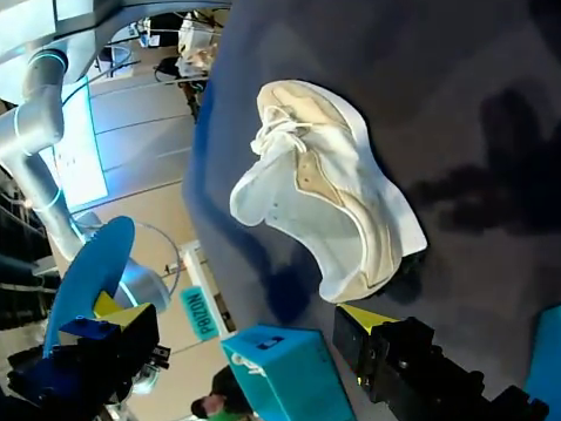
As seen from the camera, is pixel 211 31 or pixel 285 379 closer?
pixel 285 379

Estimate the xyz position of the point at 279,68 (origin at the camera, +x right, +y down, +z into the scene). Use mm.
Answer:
(5, -220, 341)

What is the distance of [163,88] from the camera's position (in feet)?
8.022

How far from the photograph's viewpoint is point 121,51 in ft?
6.335

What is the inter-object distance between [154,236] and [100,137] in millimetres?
1200

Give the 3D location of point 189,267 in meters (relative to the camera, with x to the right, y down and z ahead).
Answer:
(-0.727, 0.468, 1.871)

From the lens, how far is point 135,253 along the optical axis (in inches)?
75.91

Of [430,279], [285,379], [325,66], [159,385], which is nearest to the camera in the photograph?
[430,279]

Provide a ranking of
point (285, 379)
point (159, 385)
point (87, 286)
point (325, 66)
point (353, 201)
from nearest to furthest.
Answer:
point (87, 286), point (353, 201), point (325, 66), point (285, 379), point (159, 385)

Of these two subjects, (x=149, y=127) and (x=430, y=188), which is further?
(x=149, y=127)

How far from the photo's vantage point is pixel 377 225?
0.683 feet

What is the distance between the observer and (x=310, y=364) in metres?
0.420

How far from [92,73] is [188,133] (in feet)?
5.116

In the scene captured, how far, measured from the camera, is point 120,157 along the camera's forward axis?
2.021 meters

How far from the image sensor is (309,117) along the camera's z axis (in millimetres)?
260

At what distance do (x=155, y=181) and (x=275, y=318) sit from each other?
6.497 feet

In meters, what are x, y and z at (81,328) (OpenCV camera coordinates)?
(-0.061, 0.038, 0.052)

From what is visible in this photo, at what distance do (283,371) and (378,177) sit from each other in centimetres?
37.4

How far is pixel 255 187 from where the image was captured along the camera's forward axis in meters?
0.225

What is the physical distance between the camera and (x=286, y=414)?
1.175ft

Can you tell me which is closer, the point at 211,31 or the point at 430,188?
the point at 430,188

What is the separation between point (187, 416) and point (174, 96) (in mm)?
3607

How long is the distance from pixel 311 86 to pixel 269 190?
5.62 inches
